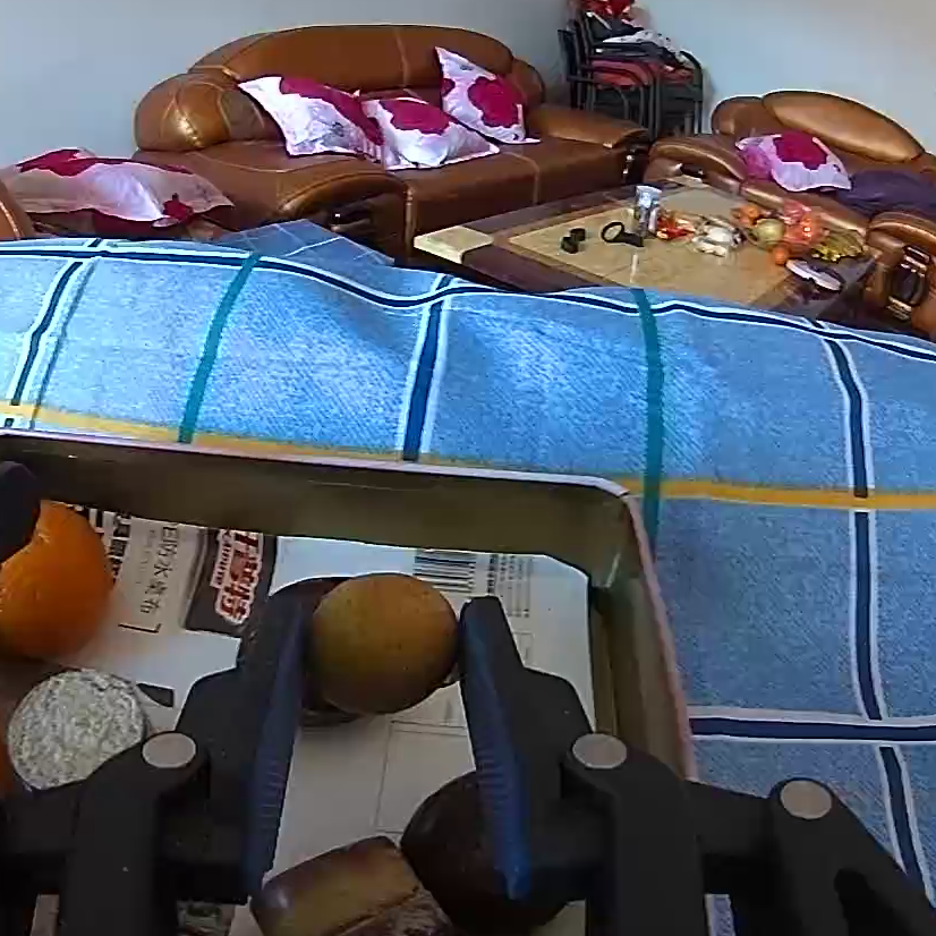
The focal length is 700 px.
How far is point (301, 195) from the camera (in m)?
1.777
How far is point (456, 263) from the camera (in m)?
1.356
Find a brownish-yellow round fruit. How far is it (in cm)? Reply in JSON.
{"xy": [382, 630], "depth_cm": 11.1}
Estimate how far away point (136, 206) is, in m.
1.250
